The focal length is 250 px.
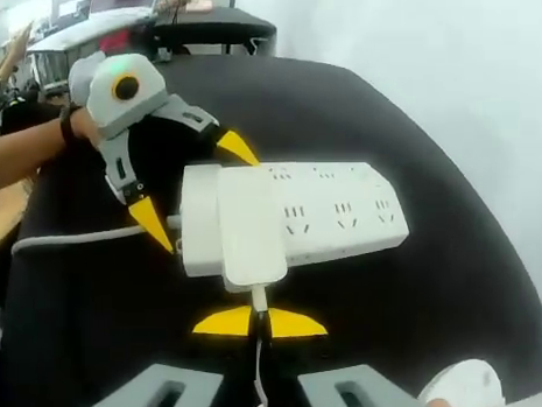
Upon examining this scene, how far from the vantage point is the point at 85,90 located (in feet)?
0.49

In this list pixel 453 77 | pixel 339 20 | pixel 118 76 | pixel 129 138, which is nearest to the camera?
pixel 118 76

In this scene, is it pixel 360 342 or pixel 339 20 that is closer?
pixel 360 342

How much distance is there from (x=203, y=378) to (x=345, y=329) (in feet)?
0.46

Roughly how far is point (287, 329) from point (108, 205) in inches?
7.80

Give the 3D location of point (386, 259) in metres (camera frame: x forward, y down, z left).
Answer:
(0.215, 0.054, -0.111)

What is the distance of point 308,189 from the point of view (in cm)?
21.1

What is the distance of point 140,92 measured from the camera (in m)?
0.17

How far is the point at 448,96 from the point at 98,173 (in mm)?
607

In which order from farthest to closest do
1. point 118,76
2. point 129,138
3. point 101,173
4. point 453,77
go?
point 453,77 → point 101,173 → point 129,138 → point 118,76

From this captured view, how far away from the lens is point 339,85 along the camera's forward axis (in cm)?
50.9

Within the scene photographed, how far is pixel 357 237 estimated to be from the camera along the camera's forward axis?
0.640 ft

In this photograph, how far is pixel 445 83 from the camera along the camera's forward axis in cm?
37.2

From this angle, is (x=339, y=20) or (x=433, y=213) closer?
(x=433, y=213)

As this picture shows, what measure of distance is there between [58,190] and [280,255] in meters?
0.24

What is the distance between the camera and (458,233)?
25.8 centimetres

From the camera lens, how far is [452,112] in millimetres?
378

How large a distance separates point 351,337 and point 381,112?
0.44 metres

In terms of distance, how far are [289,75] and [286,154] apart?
299mm

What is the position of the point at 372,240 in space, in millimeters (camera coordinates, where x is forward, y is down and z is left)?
(198, 32, -87)

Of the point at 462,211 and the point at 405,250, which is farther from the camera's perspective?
the point at 462,211

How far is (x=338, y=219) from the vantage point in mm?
199

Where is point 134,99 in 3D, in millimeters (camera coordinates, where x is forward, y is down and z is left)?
(172, -87, 114)
